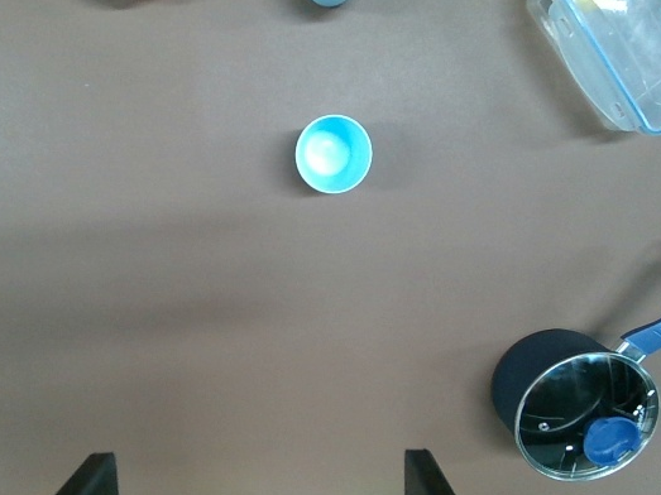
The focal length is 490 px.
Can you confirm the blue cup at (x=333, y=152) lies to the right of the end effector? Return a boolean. true
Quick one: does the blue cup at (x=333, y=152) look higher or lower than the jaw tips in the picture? higher
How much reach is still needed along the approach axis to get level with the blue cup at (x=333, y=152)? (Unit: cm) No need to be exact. around 41 cm
